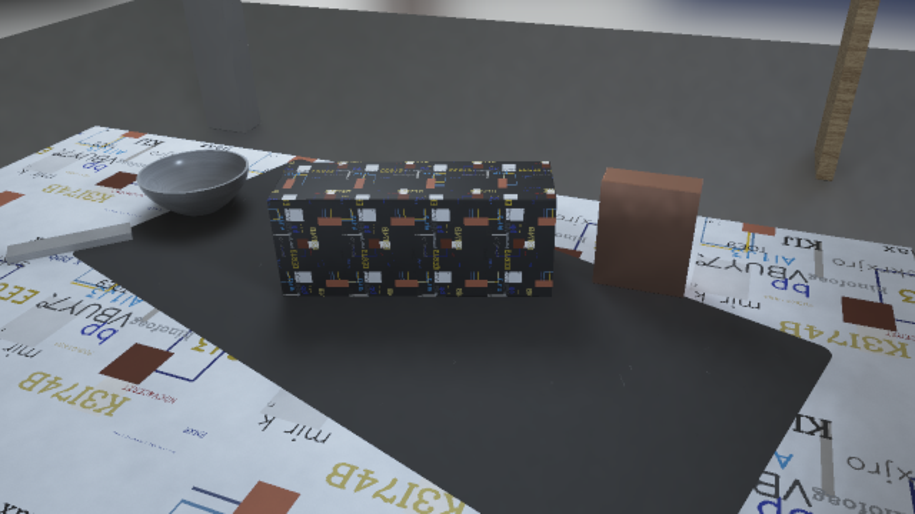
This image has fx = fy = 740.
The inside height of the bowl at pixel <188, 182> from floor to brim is 3.5 centimeters.
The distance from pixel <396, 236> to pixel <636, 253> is 19.7 centimeters.
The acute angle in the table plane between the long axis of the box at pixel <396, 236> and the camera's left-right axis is 2 deg.
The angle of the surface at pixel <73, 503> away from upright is 90 deg.
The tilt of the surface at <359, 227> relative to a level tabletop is 90 deg.
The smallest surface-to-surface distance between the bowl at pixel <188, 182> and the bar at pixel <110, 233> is 3.0 centimeters.
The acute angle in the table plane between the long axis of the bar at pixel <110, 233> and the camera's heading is 67 deg.
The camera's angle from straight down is 59 deg.
